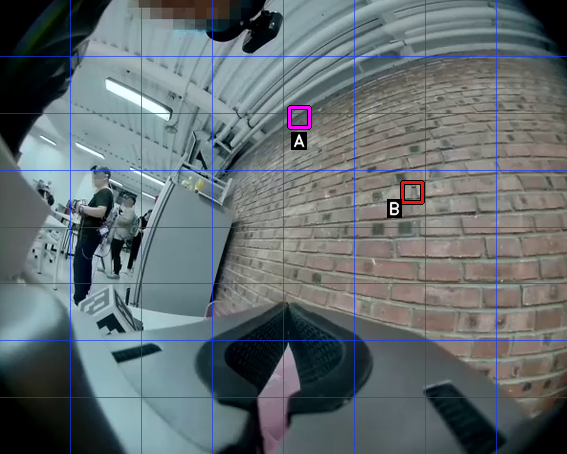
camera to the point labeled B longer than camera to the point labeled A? no
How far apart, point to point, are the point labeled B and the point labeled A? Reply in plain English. The distance is about 1.235 m.
